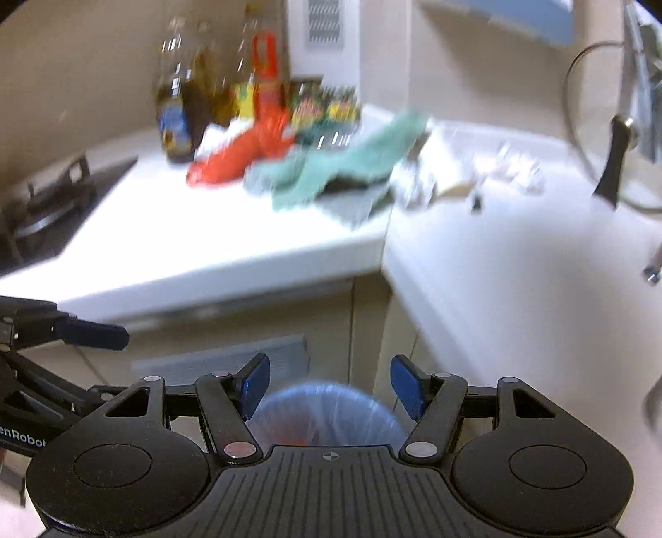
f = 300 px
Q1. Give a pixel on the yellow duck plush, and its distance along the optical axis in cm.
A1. not in view

Q2. What is the depth value of pixel (464,381)? Report lengths in cm. Round it.
A2. 9

Q3. How far does the camera sit from pixel (146,285)? Report lengths in cm. Round it.
A3. 24

